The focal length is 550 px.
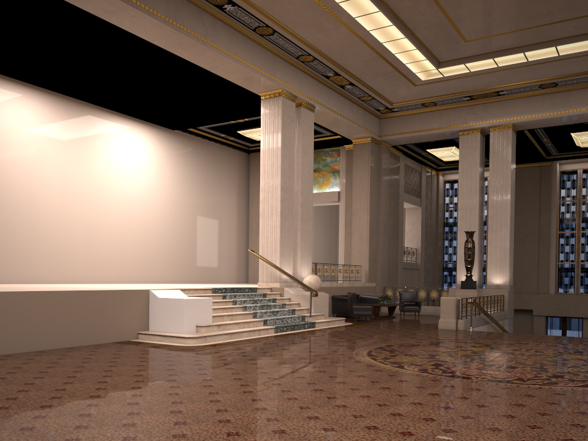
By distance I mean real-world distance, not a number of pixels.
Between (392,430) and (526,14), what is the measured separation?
12054 millimetres

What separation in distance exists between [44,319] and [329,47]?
1007cm

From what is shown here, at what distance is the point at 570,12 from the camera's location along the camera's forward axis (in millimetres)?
13305

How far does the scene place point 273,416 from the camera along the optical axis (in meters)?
4.75

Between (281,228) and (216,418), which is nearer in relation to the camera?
(216,418)

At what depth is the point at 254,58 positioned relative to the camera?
14425mm

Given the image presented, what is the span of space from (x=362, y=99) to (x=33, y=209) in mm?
10772

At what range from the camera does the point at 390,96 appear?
19.0 m

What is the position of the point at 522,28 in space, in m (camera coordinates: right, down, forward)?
(5.62, -4.68, 14.17)

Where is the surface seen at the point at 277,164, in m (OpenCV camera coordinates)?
(-0.45, -1.51, 15.47)

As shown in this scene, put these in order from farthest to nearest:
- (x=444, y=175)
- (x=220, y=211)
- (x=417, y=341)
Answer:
1. (x=444, y=175)
2. (x=220, y=211)
3. (x=417, y=341)

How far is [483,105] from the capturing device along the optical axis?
18.9m

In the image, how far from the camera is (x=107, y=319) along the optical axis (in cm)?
999

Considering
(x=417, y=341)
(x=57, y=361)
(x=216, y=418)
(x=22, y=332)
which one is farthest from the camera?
(x=417, y=341)

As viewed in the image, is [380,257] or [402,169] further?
[402,169]

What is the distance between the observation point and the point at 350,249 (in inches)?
834

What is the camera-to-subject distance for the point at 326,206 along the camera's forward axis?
29.1m

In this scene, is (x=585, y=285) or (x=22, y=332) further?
(x=585, y=285)

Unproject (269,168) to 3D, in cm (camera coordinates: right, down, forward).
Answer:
(-68, -142, 1562)

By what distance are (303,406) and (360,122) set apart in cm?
1536

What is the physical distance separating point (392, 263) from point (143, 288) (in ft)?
41.5

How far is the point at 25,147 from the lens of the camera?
1523 cm

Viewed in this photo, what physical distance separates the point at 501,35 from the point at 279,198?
6.98 m
